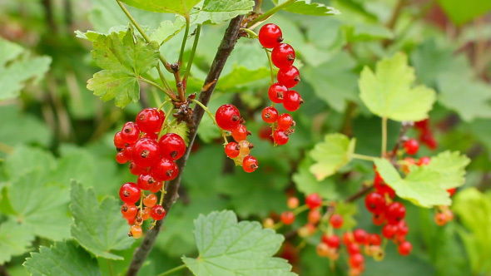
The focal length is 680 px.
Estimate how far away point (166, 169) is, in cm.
25.8
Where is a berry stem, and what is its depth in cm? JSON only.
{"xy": [212, 119], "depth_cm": 26.5}
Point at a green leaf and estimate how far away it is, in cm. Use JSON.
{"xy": [121, 66], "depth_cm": 26.5}
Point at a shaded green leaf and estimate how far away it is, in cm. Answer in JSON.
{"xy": [98, 223], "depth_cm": 30.6}
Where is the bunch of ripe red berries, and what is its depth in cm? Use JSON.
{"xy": [147, 166], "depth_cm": 25.9}
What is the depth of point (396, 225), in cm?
36.4
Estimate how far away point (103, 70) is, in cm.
26.6
